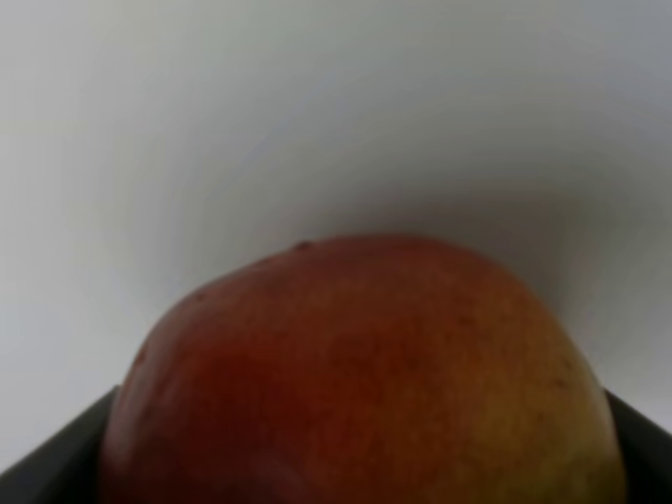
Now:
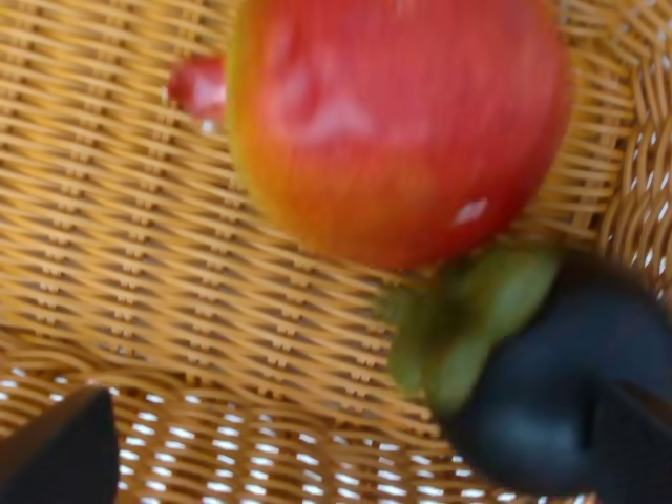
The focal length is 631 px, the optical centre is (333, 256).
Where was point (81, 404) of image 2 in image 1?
on the gripper
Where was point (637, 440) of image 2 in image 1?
on the gripper
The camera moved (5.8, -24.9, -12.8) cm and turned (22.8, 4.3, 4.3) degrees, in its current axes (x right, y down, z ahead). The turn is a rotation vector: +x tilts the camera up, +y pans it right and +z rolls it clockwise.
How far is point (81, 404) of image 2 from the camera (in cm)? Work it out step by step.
Match in image 1: it moves with the camera, so can't triangulate
Depth by eye ≈ 10.7 cm
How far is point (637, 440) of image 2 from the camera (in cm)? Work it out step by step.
Match in image 1: it moves with the camera, so can't triangulate
Depth by eye ≈ 10.2 cm
